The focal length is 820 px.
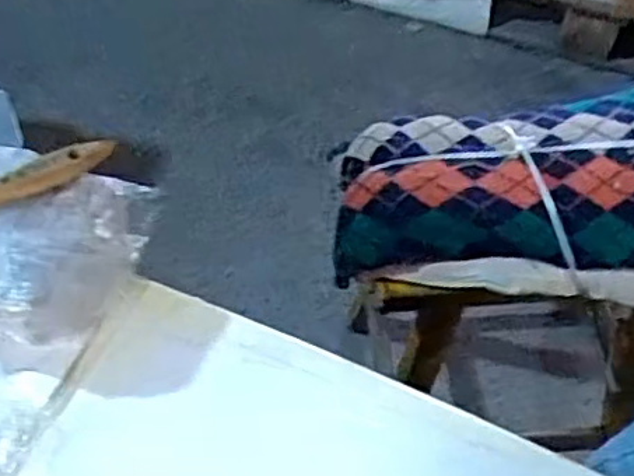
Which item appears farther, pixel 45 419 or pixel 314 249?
pixel 314 249

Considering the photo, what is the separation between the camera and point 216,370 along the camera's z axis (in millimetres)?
511

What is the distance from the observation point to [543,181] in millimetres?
800

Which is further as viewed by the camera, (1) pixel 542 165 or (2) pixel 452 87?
(2) pixel 452 87

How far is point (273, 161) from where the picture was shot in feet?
4.571

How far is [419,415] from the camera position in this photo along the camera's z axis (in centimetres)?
49.4

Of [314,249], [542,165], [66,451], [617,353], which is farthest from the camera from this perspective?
[314,249]

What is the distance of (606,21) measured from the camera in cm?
146.0

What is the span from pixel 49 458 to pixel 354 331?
2.505 ft

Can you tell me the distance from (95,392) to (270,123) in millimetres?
997

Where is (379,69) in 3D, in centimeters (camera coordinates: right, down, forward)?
(11.5, -31.1, 154.5)

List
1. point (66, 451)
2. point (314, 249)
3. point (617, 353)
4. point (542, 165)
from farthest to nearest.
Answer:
point (314, 249), point (617, 353), point (542, 165), point (66, 451)

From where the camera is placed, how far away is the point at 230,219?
1296 millimetres

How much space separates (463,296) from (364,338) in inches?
16.70

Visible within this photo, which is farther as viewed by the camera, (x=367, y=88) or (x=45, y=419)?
(x=367, y=88)

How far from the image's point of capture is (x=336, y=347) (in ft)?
3.953

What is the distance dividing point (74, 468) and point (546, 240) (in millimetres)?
495

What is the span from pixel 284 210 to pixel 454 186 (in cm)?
53.5

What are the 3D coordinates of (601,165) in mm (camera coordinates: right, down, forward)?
(273, -69, 822)

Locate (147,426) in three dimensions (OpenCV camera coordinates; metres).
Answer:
(-0.103, 0.115, 0.489)

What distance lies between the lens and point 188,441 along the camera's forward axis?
484 millimetres

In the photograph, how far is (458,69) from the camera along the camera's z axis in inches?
61.05

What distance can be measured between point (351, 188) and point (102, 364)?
15.13 inches
